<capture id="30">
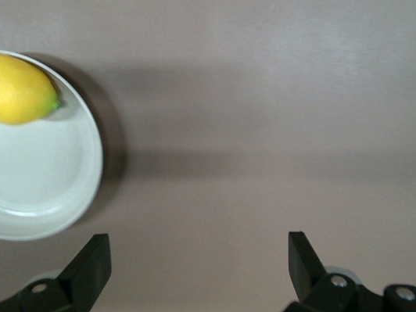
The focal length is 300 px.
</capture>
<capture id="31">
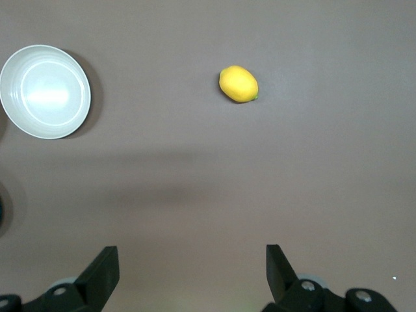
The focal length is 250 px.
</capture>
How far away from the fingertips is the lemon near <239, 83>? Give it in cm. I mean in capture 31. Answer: 41 cm.
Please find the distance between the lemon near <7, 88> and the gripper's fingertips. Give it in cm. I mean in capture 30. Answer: 23 cm.
